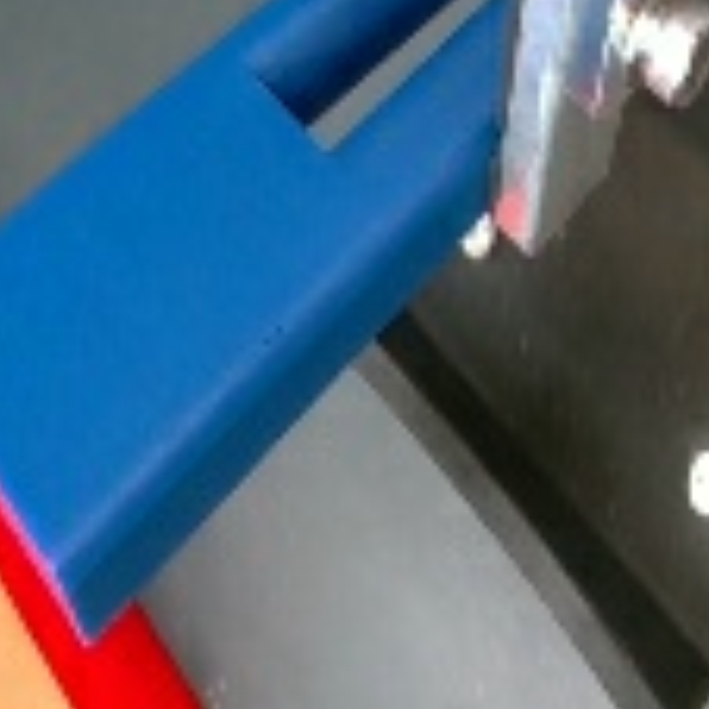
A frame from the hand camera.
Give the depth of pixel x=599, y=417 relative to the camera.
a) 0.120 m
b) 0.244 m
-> b
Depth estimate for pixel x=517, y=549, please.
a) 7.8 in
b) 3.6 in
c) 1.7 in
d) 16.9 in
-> a
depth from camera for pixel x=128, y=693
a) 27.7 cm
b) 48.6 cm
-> a
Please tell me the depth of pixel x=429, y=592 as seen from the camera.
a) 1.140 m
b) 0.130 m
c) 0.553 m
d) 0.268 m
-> d
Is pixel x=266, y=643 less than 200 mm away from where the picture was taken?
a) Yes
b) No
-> b
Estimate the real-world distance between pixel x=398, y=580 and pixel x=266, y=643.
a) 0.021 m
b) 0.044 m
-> b
